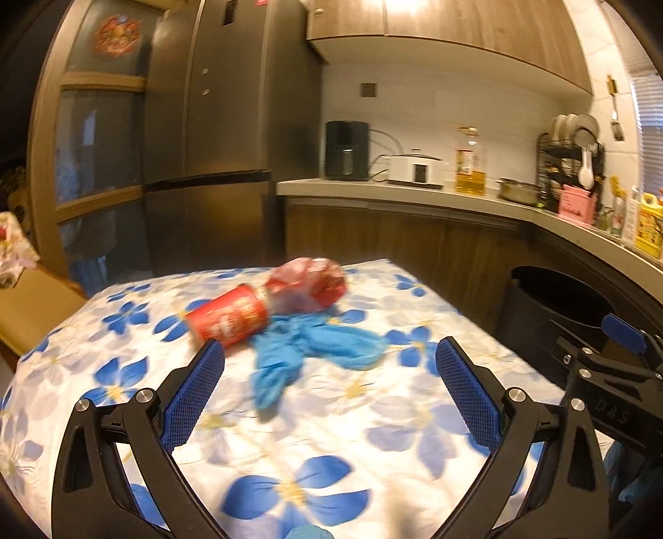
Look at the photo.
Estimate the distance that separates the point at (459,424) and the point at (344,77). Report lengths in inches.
63.1in
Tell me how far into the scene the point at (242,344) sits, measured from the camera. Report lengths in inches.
11.2in
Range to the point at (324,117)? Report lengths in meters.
1.287m
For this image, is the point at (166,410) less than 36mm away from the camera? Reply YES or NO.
NO
